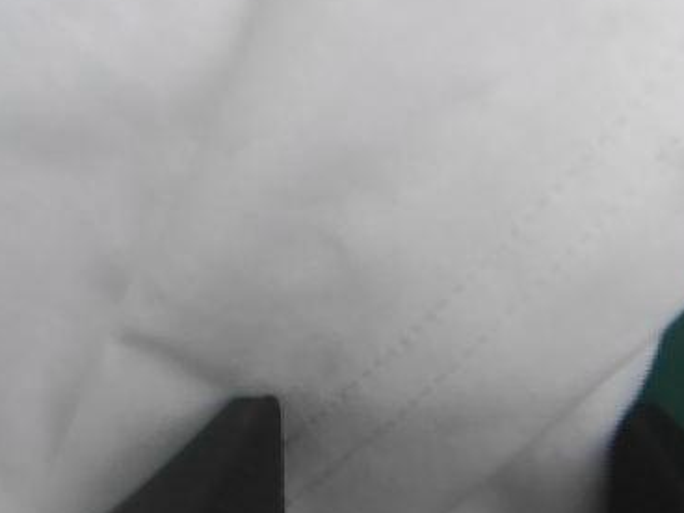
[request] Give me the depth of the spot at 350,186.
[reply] around 10.7 cm
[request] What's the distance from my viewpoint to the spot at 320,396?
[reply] around 11.7 cm
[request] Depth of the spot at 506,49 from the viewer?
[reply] around 10.1 cm
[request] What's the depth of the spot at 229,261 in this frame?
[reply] around 11.2 cm
